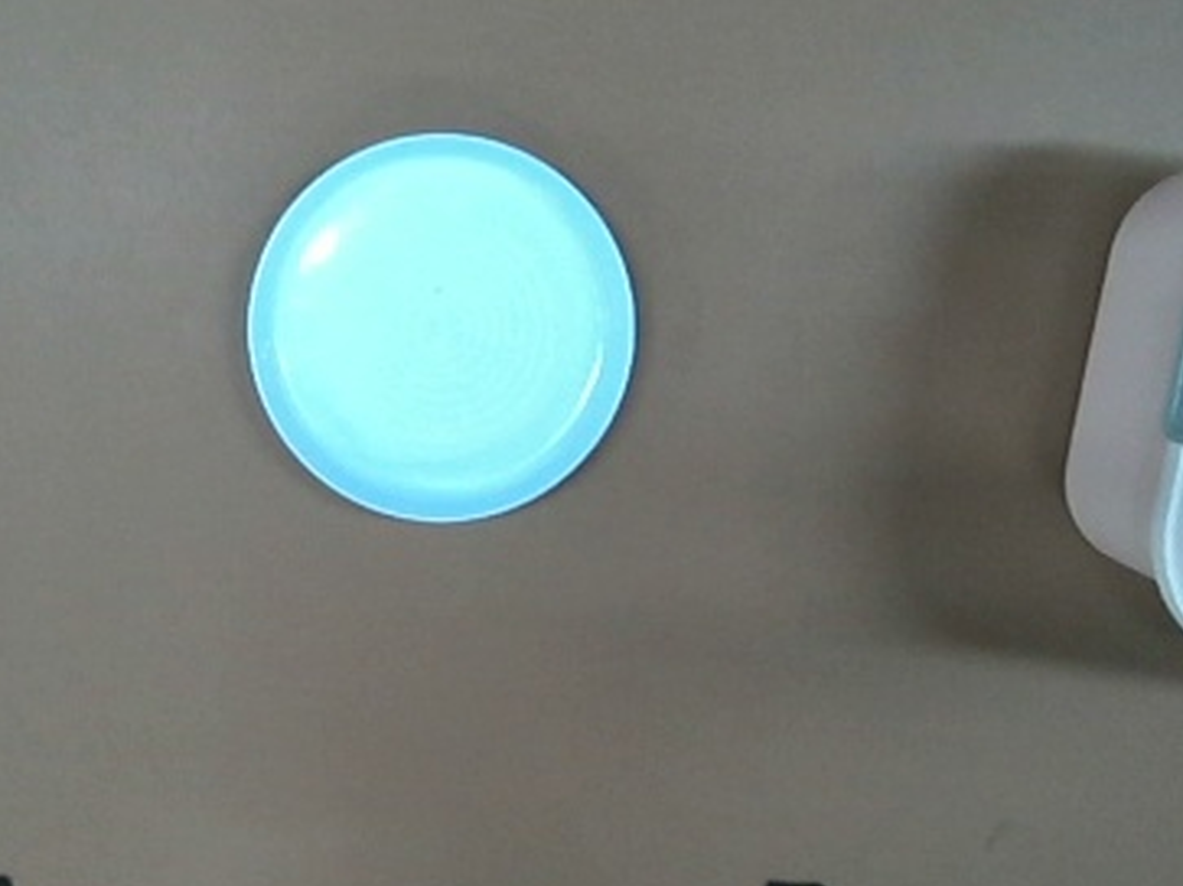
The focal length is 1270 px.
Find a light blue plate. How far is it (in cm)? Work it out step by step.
Location: (441, 327)
Edges: (249, 328), (637, 328)
Apparent size = 637 - 249 = 388 px
Real size ≈ 18.7 cm
Distance from the camera = focal length * real size / apparent size = 1270 * 18.7 / 388 = 61.2 cm
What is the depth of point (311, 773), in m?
0.66
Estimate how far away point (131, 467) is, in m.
0.63
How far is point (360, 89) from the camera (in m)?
0.61
